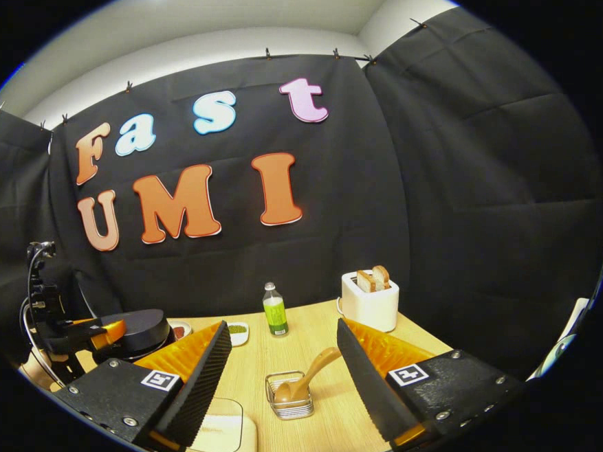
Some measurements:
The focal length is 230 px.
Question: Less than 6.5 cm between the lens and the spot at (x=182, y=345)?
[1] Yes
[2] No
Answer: [2]

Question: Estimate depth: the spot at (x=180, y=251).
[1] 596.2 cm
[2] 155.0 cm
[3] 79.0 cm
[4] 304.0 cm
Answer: [3]

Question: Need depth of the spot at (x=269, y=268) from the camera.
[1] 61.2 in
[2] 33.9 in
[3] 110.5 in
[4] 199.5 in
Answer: [2]

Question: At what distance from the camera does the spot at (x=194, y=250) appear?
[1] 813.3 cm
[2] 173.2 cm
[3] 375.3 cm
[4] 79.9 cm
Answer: [4]

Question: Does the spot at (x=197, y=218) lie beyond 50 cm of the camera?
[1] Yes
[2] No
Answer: [1]

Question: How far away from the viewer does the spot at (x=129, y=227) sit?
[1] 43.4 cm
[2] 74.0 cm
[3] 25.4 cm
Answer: [2]

